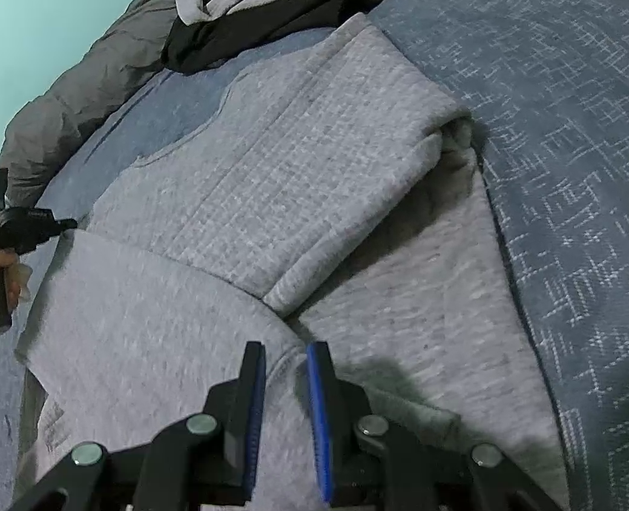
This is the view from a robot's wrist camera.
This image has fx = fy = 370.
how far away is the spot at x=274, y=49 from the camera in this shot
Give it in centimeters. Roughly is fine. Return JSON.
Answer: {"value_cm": 41}
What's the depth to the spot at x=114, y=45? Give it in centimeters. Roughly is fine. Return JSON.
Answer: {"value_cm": 74}
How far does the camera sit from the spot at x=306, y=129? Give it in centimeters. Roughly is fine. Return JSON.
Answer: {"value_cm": 24}
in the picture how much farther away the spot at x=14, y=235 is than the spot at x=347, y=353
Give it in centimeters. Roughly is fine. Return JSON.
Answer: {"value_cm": 20}
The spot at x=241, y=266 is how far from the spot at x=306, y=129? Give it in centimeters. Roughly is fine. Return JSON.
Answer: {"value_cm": 10}
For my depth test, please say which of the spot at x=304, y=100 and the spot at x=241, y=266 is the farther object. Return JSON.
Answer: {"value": "spot at x=304, y=100"}
